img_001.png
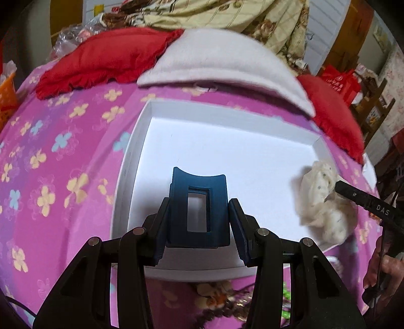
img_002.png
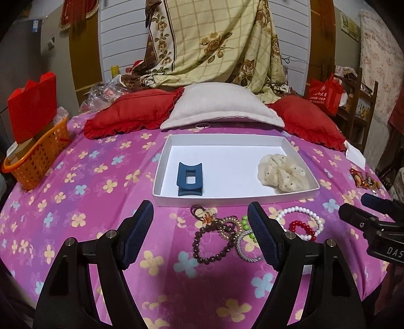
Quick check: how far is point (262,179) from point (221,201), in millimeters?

115 millimeters

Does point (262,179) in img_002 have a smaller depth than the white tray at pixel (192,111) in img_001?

No

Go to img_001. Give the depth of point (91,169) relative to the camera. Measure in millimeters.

151 millimeters

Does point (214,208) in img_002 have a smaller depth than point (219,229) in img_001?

No

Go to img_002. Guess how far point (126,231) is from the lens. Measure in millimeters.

74 millimeters

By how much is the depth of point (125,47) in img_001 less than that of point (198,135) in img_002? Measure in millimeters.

165 millimeters

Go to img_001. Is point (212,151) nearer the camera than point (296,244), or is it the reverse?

Point (296,244)

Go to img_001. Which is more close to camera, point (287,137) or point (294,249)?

Point (294,249)

